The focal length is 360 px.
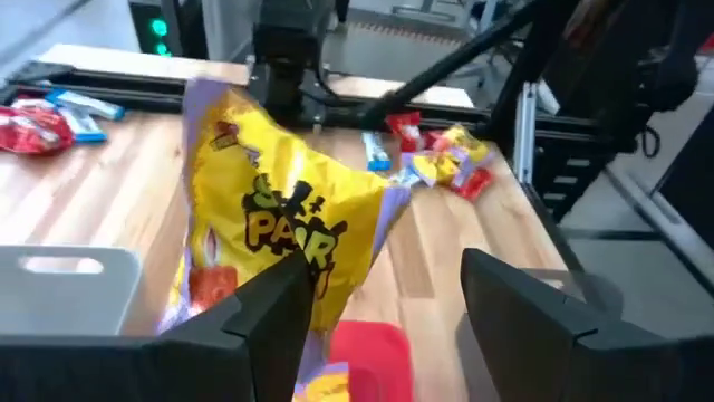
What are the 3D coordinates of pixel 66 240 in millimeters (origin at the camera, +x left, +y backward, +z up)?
(298, -364, -37)

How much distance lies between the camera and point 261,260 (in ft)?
0.371

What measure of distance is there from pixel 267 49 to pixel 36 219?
12.81 inches

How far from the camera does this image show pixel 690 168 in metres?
1.852

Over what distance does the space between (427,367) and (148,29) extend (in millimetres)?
2185

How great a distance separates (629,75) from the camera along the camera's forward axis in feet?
2.020

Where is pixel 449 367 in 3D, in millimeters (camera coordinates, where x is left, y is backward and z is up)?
(-83, -331, -151)

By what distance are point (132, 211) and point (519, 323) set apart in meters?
0.437

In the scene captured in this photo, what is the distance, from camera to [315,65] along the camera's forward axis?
507mm

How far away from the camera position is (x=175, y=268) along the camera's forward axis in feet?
1.185

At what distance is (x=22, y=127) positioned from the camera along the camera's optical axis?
0.437 metres

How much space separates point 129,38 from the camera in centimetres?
258.2

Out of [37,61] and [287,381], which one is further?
[37,61]

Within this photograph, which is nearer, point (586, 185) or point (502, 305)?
point (502, 305)

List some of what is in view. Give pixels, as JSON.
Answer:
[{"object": "yellow packet", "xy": [279, 223]}]

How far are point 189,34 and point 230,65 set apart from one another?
117.4cm

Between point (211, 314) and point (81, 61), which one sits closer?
point (211, 314)

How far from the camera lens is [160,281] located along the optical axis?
34.9 cm
